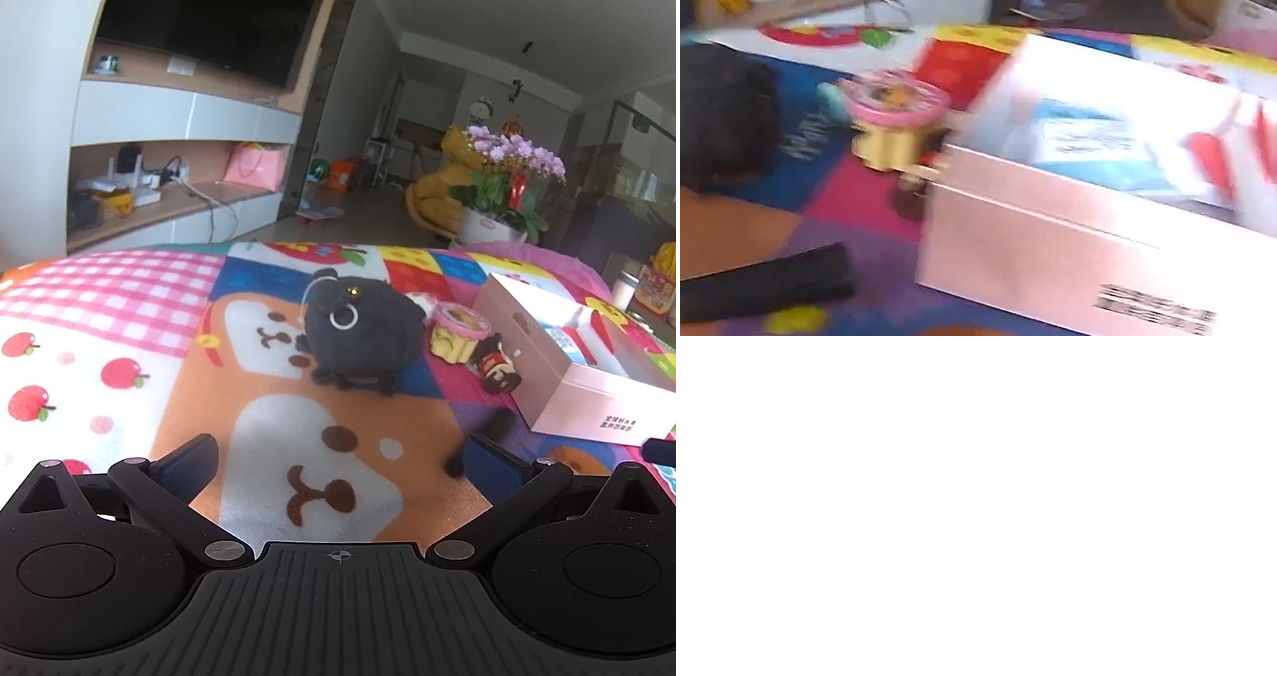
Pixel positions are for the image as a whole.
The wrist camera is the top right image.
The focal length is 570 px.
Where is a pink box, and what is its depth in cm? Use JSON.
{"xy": [1145, 276], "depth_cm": 20.3}
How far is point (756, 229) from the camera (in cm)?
26.5
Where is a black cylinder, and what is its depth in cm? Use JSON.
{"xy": [763, 282], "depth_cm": 21.5}
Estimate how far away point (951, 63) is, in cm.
46.5
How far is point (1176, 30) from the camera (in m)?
2.84
